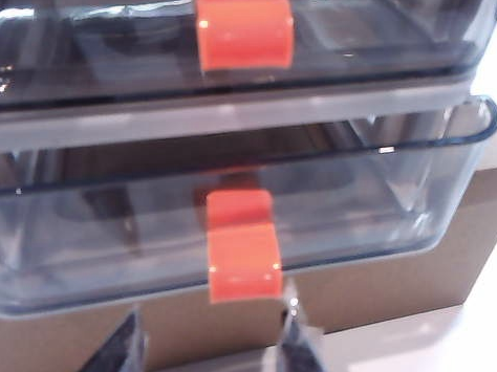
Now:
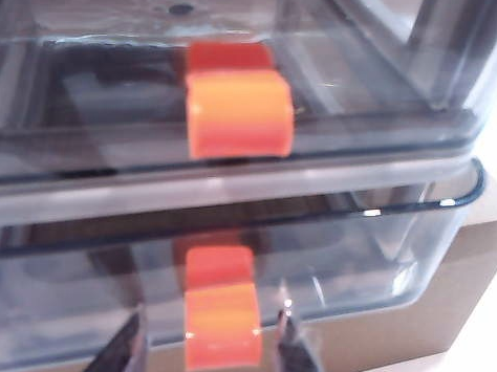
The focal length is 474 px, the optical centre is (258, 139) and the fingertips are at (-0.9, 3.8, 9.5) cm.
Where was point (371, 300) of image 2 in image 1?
[387, 244]
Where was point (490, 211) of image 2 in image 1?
out of view
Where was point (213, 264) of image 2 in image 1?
[233, 205]
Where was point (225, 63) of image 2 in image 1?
out of view
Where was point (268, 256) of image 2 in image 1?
[285, 197]
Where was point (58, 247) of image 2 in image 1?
[85, 183]
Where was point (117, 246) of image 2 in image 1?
[142, 183]
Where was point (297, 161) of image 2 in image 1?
[304, 89]
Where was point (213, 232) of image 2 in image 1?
[230, 169]
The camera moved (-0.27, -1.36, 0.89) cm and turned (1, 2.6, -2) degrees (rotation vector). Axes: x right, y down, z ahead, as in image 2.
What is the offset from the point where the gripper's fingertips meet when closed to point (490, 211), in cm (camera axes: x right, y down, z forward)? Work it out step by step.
Match in image 1: out of view, so can't triangulate
Depth by eye: about 18.0 cm
Right of the camera = (x - centre x) * depth / focal length = (490 - 258) * 18.0 / 474 = 8.8 cm
Down from the camera = (y - centre y) * depth / focal length = (211 - 139) * 18.0 / 474 = 2.7 cm
Offset = (right, down, depth) - fingertips = (8.8, 2.7, 18.0) - (-0.9, 3.8, 9.5) = (9.7, -1.1, 8.5) cm
If I closed now, would that point be between the fingertips? no
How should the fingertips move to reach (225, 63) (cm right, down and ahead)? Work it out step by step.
Match in image 1: out of view, so can't triangulate
Depth by eye: about 8.4 cm
Right of the camera = (x - centre x) * depth / focal length = (225 - 258) * 8.4 / 474 = -0.6 cm
Down from the camera = (y - centre y) * depth / focal length = (63 - 139) * 8.4 / 474 = -1.3 cm
Offset = (right, down, depth) - fingertips = (-0.6, -1.3, 8.4) - (-0.9, 3.8, 9.5) = (0.3, -5.1, -1.1) cm
If I closed now, would that point be between the fingertips? no
